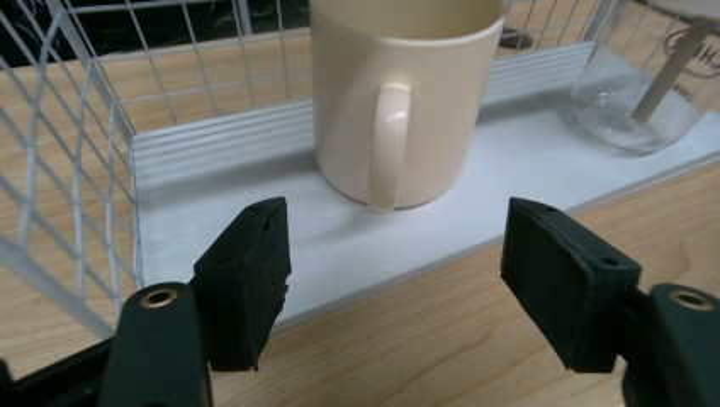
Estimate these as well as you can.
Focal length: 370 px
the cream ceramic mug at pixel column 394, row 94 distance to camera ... 0.139 m.
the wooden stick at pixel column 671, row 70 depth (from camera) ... 0.191 m.
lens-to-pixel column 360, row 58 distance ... 0.140 m.
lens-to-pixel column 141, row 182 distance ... 0.203 m.
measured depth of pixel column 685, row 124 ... 0.214 m.
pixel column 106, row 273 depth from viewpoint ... 0.181 m.
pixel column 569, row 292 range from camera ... 0.073 m.
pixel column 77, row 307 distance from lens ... 0.102 m.
